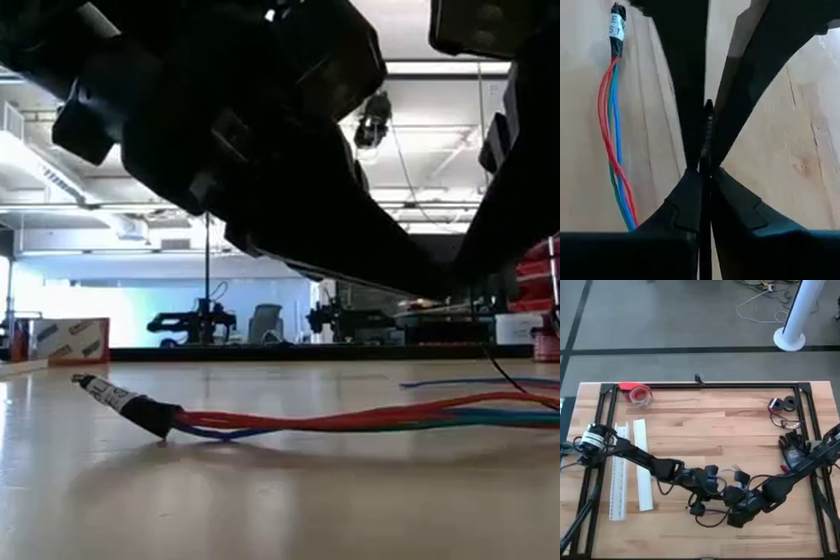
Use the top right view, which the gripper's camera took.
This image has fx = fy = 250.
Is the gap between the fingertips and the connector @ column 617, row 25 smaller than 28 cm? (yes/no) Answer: Yes
